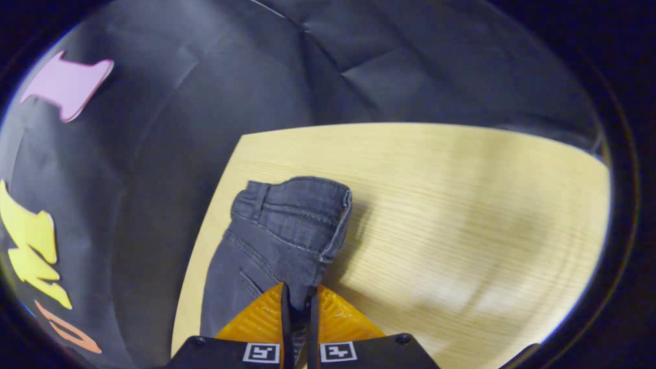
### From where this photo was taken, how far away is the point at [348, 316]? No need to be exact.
Roughly 0.09 metres.

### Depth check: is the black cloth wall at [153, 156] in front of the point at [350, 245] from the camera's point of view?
No.

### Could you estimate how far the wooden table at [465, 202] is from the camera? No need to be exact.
It's roughly 0.11 metres from the lens.

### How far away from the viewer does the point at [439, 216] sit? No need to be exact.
Depth: 0.12 metres.

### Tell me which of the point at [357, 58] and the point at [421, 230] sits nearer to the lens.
The point at [421, 230] is nearer the lens.

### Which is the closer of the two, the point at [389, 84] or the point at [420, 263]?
The point at [420, 263] is the nearer one.

